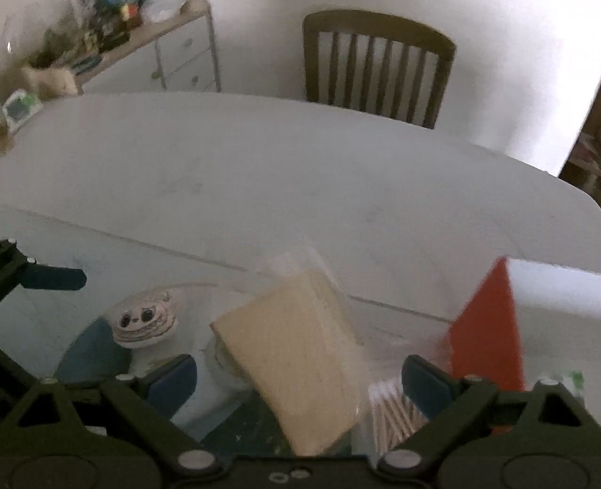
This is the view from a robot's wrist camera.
Please report the distance between the lens and the surface at 438,1. -> 29.5 in
From where this photo was taken, how far away is the surface at 565,278? -> 6.4 in
More than 3.3 in between the camera and the surface at 340,441? (yes/no) -> yes
How much further from the camera does the surface at 305,5 appear to be than the surface at 472,231? -> 22.1 in
